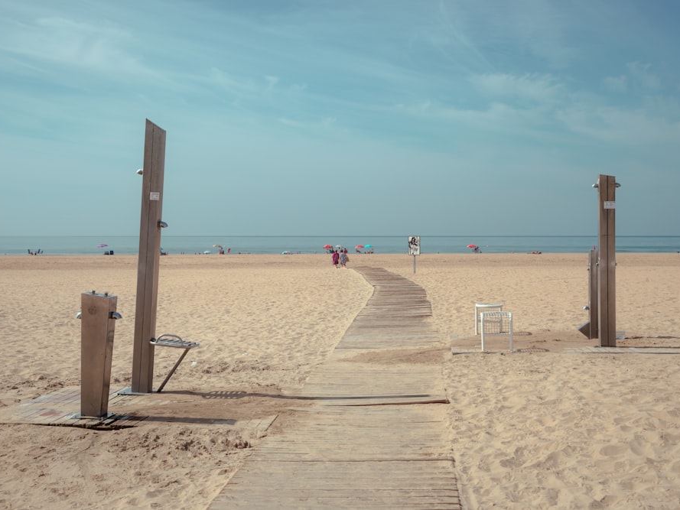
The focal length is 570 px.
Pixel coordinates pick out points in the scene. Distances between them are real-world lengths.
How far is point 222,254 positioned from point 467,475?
48.1 m

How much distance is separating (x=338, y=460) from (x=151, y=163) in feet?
11.2

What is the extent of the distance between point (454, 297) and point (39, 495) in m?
11.6

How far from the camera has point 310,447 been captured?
13.3 ft

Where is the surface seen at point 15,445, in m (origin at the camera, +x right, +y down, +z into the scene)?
(-2.44, 1.44, 4.31)

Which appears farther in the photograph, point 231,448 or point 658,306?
point 658,306

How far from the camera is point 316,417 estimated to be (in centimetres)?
481

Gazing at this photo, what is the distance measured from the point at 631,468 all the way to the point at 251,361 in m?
5.01

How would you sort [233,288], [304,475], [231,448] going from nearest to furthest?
[304,475], [231,448], [233,288]

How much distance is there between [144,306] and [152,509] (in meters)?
2.69

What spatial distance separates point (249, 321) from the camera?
11.0 meters

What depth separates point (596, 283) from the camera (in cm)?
831

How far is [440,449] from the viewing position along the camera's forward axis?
396cm

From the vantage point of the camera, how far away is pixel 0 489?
11.7ft

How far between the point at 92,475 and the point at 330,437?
165cm

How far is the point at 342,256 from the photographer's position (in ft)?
96.8

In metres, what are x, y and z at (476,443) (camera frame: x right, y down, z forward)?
(0.98, 1.36, 4.07)

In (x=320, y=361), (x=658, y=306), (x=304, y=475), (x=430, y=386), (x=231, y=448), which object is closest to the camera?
(x=304, y=475)

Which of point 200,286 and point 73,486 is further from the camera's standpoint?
point 200,286

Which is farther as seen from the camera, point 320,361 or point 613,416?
point 320,361

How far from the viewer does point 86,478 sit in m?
3.74

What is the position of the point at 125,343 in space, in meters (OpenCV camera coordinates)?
(-3.39, 1.41, 9.03)

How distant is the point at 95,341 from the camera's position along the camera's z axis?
16.0ft
